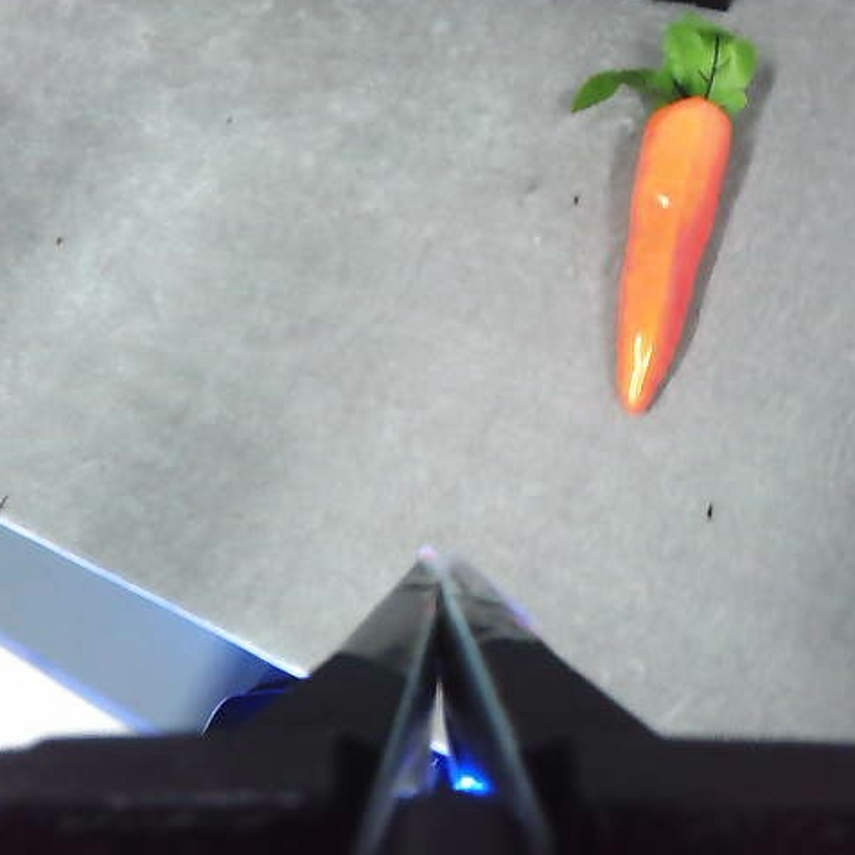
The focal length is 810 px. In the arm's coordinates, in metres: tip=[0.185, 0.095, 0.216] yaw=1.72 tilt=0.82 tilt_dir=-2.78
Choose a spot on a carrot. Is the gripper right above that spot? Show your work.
Carrot: at (701, 83)
Where the gripper would land: (552, 701)
Offset right in the picture ≈ 0.083 m
Offset up in the picture ≈ 0.262 m
Picture right, in the arm's axes = (cos(yaw), sin(yaw)) = (cos(1.72), sin(1.72)) = (-0.149, 0.989)
Picture up, in the arm's axes = (-sin(yaw), cos(yaw)) = (-0.989, -0.149)
Move = offset right × picture right + offset up × picture up = 0.083 × (-0.149, 0.989) + 0.262 × (-0.989, -0.149) = (-0.271, 0.043) m
Goal = tip + move = (0.185, 0.095) + (-0.271, 0.043) = (-0.086, 0.138) m
Distance to move = √((-0.271)² + 0.043²) = 0.274 m
Lined up (within 0.02 m)? 0.274 ≥ 0.02, so no
